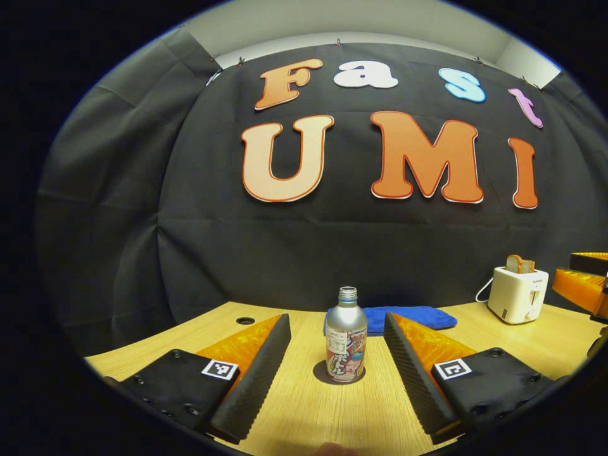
<question>Give me the range from the camera to point (254, 277). Use cm. Round it.</question>
<answer>around 66 cm</answer>
<question>Which is nearer to us in this shot, point (318, 265) or point (198, 284)?</question>
<answer>point (318, 265)</answer>
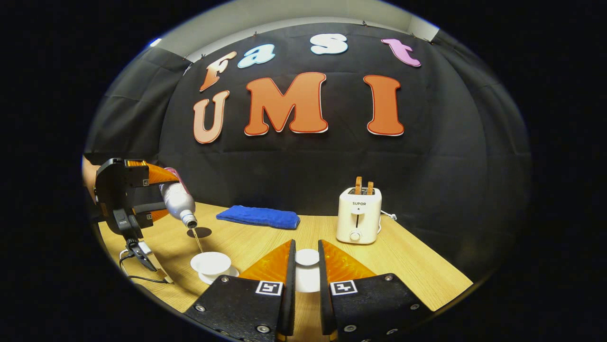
<question>Give me the range from the camera to point (209, 259). Use cm. Round it.</question>
<answer>around 20 cm</answer>
<question>Which is nearer to us in this shot, point (350, 236) or point (403, 134)?</question>
<answer>point (350, 236)</answer>
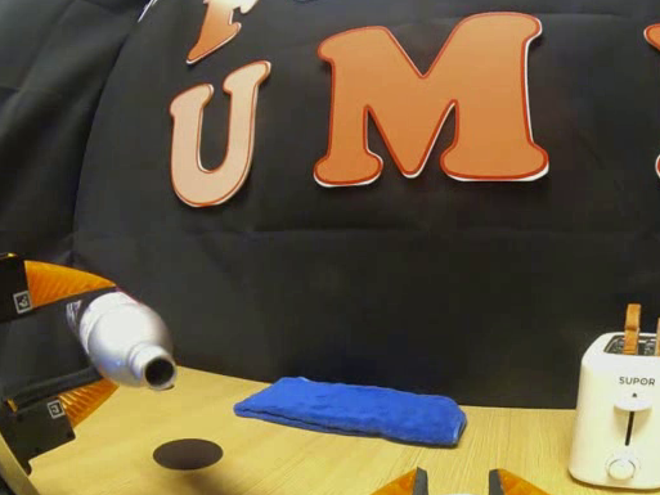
<question>Give me the range from the camera to point (278, 140). Use cm. Round it.</question>
<answer>around 73 cm</answer>
<question>Which is nearer to us in this shot, point (568, 72) or point (194, 129)?</question>
<answer>point (568, 72)</answer>
